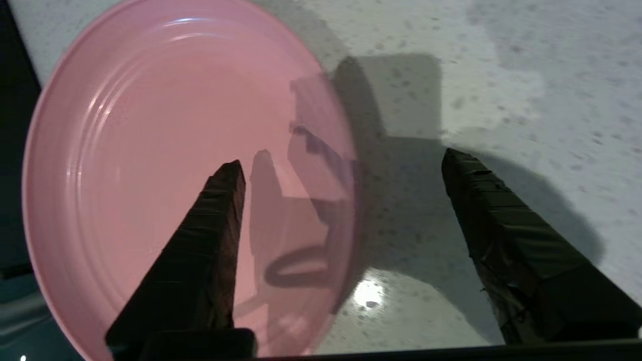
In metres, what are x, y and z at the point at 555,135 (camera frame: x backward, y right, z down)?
(-0.138, 0.102, -0.022)

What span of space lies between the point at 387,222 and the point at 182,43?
0.157 m

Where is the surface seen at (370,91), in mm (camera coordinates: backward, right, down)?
(-167, 27, -48)

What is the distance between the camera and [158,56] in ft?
0.656

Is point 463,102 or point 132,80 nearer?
point 463,102

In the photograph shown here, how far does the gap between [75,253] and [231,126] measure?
0.464 ft

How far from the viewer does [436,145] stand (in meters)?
0.156

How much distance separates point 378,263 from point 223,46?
0.145 m

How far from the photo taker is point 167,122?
208 mm

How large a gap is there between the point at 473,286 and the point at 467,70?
100 mm

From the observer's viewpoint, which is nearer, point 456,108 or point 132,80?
point 456,108

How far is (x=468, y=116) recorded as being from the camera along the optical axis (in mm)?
150

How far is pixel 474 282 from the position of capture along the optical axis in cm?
15.1

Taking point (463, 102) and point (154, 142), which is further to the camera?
point (154, 142)

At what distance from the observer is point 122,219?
8.62 inches

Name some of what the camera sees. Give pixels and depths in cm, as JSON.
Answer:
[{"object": "speckled counter", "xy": [501, 75], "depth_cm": 14.4}]

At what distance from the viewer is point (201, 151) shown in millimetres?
199

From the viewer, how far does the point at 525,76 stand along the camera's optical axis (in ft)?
0.463
